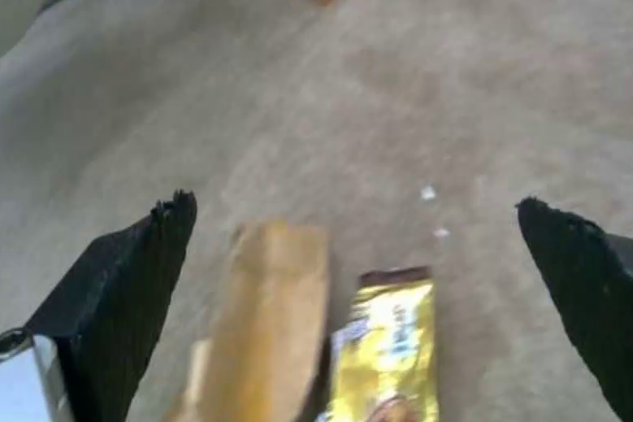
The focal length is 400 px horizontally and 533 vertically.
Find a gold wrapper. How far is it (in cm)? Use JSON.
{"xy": [383, 411], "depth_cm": 23.3}
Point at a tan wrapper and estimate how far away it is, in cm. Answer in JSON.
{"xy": [237, 407], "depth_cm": 21.2}
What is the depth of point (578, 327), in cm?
9.9
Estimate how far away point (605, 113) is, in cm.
35.5
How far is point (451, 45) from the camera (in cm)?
44.7
